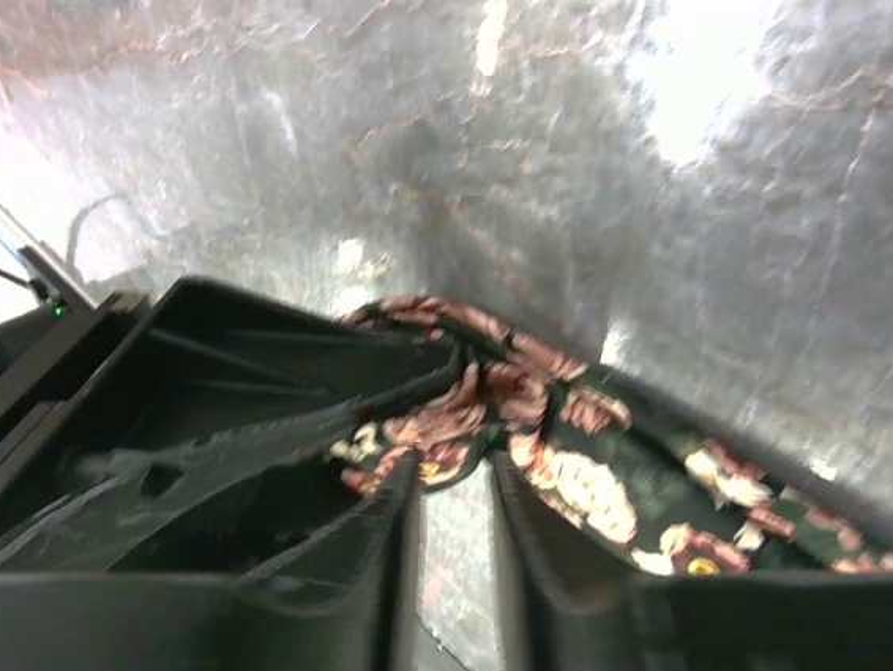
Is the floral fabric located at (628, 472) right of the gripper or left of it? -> Right
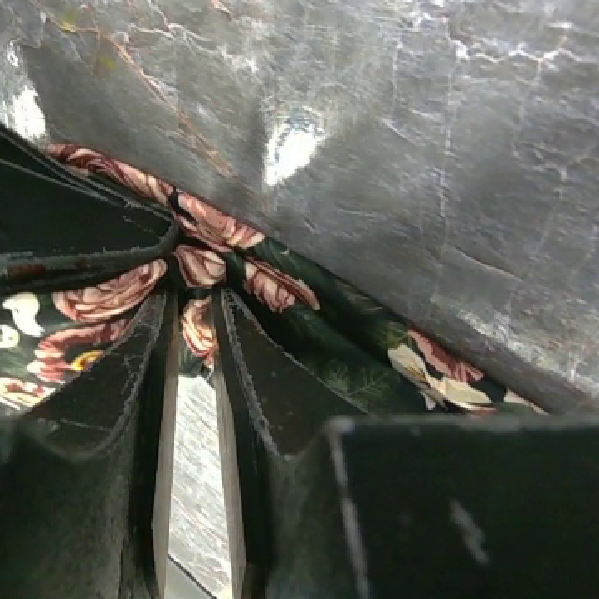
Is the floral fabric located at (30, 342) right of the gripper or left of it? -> Left
